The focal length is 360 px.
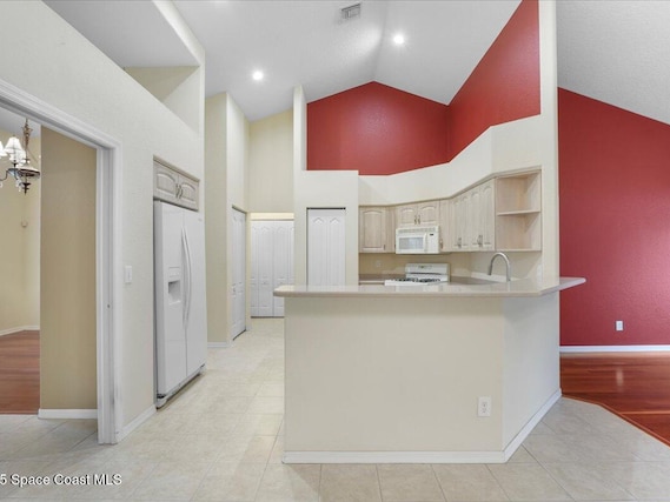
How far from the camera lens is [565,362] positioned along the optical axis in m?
4.35

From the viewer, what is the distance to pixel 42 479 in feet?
6.93

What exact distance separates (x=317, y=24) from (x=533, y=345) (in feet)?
13.9

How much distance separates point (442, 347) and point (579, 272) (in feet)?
11.9

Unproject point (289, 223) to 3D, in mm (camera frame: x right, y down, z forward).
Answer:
(-919, -546, 7277)

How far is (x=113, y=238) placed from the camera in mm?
2546

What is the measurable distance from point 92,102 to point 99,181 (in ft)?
1.69

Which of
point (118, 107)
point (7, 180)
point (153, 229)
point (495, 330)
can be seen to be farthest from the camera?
point (7, 180)

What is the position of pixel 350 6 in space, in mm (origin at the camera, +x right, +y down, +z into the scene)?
(182, -2874, 4236)

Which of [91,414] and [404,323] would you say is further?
[91,414]

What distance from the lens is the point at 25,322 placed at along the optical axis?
6394 millimetres

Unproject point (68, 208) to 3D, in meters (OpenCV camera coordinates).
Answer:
(-2.09, -0.33, 2.86)

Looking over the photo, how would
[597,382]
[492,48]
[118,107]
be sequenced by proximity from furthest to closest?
1. [492,48]
2. [597,382]
3. [118,107]

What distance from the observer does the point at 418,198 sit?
5.47 meters

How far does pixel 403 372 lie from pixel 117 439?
6.62 feet

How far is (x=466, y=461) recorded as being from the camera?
7.16 ft

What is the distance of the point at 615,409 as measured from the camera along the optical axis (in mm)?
2988

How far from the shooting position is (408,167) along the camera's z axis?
21.1 feet

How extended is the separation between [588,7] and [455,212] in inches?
97.3

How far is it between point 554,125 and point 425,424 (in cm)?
271

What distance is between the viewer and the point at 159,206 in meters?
3.11

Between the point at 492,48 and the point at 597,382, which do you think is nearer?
the point at 597,382
